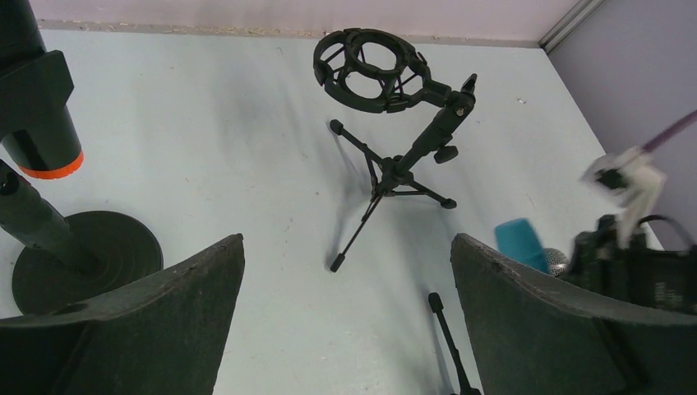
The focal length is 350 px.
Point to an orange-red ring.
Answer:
(51, 174)

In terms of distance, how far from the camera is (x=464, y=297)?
133 millimetres

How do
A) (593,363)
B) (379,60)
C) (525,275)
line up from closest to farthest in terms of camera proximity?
(593,363) < (525,275) < (379,60)

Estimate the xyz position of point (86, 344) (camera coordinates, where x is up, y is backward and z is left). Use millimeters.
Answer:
(-25, -60, 46)

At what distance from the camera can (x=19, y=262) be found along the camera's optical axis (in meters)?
0.292

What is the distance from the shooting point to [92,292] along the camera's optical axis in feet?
0.987

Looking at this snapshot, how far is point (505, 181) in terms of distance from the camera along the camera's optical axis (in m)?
0.542

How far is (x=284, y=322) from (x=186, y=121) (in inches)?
9.99

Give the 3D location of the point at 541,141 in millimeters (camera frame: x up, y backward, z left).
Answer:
(99, -612, -331)

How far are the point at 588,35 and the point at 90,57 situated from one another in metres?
0.860

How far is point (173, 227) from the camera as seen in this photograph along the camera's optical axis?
357 millimetres

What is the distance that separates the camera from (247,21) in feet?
1.629

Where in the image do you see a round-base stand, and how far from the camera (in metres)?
(83, 256), 0.280 metres

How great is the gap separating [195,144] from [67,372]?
37.9 cm

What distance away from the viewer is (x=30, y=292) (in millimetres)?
286

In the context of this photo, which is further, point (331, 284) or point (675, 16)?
point (675, 16)

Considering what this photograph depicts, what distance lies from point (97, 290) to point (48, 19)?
1.093 feet

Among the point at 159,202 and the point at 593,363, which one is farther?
the point at 159,202

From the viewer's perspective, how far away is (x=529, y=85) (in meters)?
0.670
